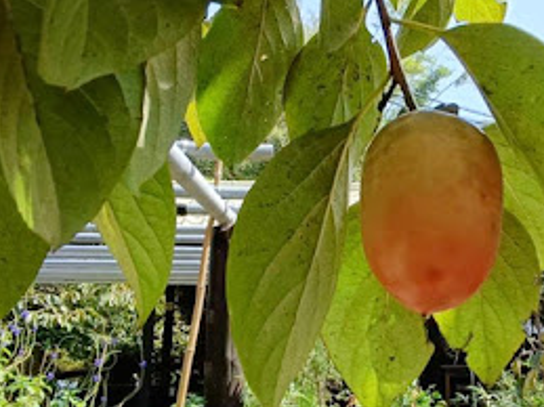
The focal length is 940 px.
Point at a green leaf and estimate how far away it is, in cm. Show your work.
Pixel: (288, 259)
Edges: (257, 397), (318, 133)
Apparent span = sqrt((318 - 257)**2 + (397 - 133)**2) = 271 px
Actual span ~ 8.7 cm
Depth = focal length * actual span / apparent span = 940 * 8.7 / 271 = 30.2 cm
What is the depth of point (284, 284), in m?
0.30
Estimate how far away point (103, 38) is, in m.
0.22
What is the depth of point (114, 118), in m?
0.25
